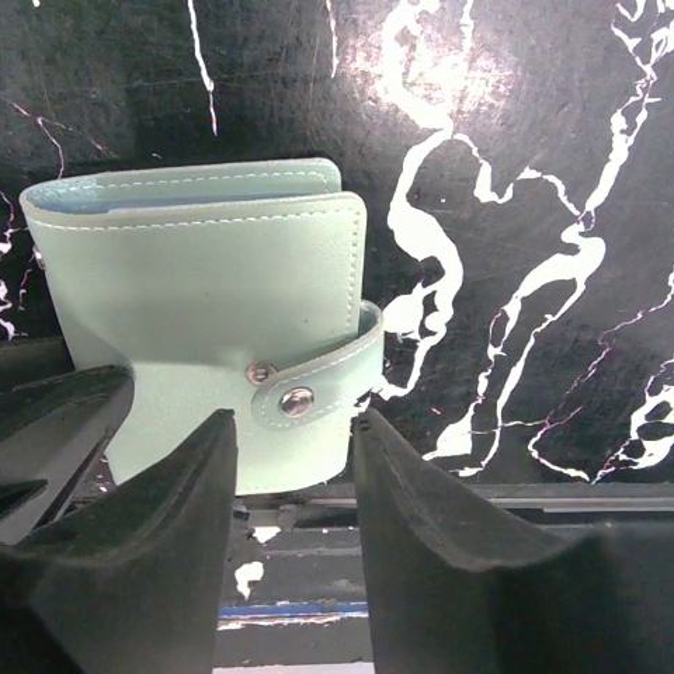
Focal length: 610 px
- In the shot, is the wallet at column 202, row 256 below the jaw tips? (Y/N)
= N
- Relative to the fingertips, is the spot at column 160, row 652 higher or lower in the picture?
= lower
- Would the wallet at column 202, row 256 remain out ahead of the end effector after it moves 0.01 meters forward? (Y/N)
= Y
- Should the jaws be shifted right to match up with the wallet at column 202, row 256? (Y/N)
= N
